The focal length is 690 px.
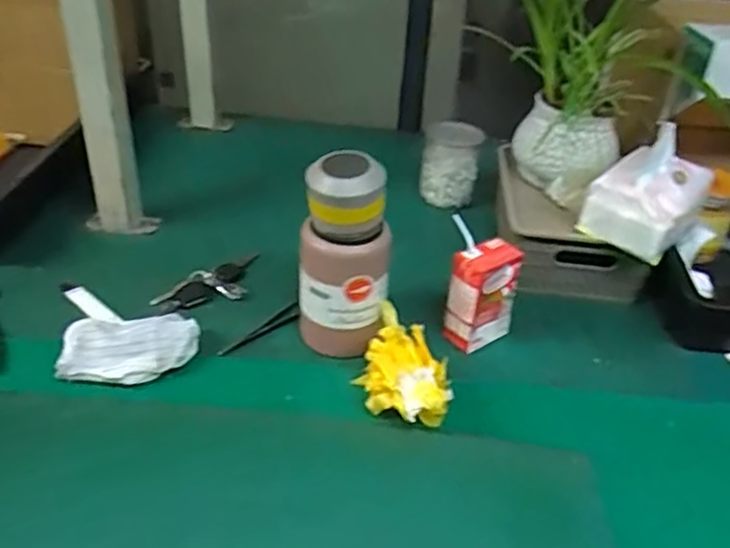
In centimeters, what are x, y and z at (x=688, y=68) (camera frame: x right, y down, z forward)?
(45.3, -28.8, 96.5)

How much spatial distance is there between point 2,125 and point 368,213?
70.5 cm

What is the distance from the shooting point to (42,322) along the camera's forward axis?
720 millimetres

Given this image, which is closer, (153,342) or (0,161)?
(153,342)

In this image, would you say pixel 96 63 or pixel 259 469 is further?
pixel 96 63

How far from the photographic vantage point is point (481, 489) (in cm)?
59.5

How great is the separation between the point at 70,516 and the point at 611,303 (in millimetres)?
616

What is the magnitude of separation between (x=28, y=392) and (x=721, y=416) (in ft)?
2.17

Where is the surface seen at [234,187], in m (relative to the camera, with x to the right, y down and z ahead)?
(-0.178, -0.118, 0.953)

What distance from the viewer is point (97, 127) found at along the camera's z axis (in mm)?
807

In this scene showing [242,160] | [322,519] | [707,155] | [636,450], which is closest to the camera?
[322,519]

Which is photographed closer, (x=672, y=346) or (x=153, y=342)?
(x=153, y=342)

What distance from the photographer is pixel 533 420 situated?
0.67m

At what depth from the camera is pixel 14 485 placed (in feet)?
1.87

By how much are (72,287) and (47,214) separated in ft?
0.57

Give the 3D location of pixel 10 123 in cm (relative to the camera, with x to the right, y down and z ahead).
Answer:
(-53.0, -22.5, 105.0)

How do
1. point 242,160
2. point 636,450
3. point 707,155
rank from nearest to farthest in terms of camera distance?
point 636,450 → point 707,155 → point 242,160

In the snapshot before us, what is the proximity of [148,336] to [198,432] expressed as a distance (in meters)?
0.12

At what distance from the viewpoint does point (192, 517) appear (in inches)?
21.83

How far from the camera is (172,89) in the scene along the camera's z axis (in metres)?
2.33

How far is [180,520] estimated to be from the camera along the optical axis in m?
0.55

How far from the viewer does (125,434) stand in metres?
0.61

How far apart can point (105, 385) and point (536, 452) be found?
1.334ft
